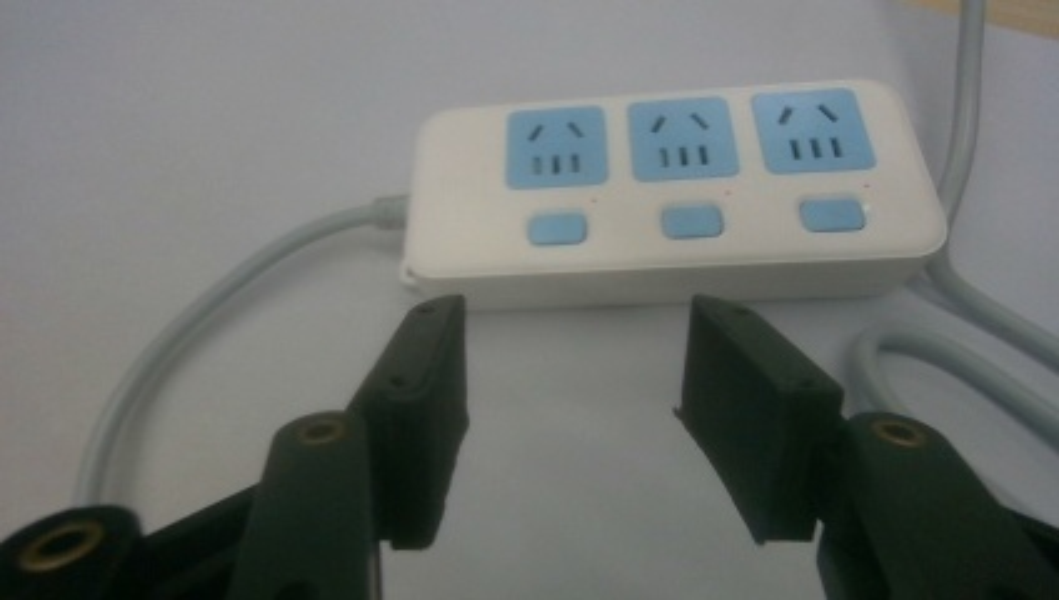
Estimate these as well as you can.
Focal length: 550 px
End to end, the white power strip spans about 6.5 inches.
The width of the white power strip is 2.9 inches.
